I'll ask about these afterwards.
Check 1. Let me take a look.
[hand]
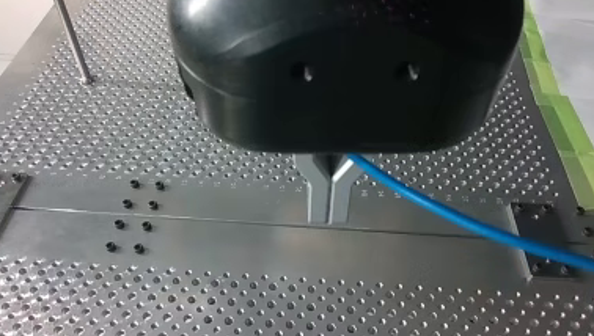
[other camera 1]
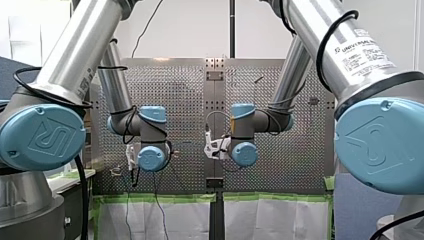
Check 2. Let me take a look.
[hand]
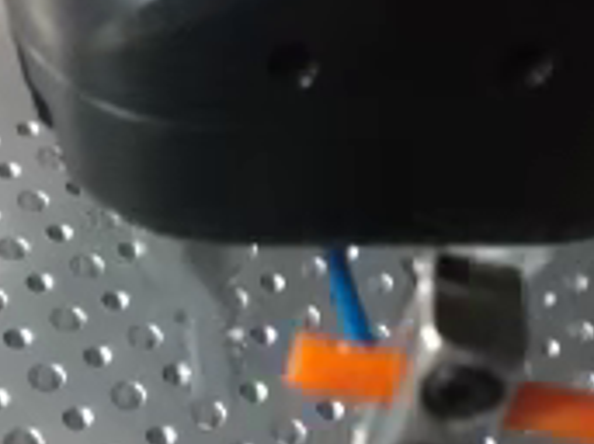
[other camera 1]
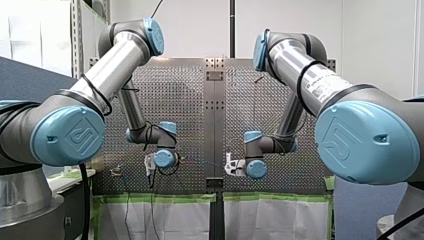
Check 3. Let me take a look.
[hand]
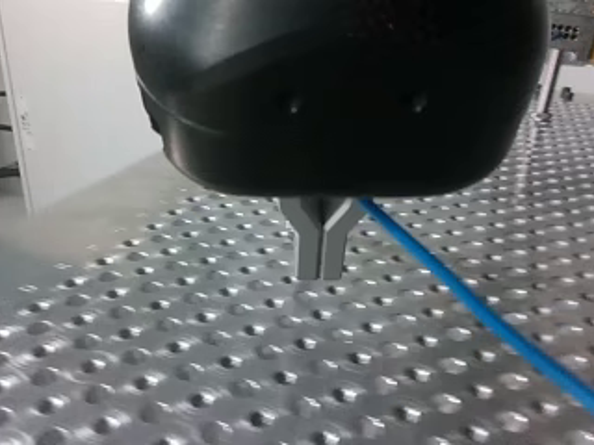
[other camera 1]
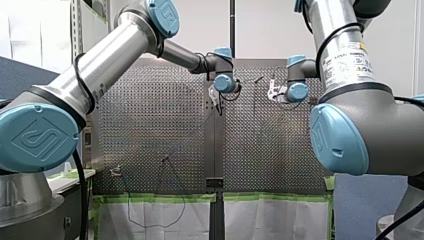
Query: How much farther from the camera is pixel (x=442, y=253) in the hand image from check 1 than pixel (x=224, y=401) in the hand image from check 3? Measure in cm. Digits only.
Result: 34.7
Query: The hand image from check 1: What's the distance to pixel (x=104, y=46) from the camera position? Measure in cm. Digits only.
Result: 76.9
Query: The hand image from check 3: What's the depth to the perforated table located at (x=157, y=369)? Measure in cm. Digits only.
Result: 18.3
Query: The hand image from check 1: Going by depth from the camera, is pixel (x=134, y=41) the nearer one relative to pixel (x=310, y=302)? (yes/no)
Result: no
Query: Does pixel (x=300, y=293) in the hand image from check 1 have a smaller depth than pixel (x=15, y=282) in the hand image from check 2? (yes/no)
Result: no
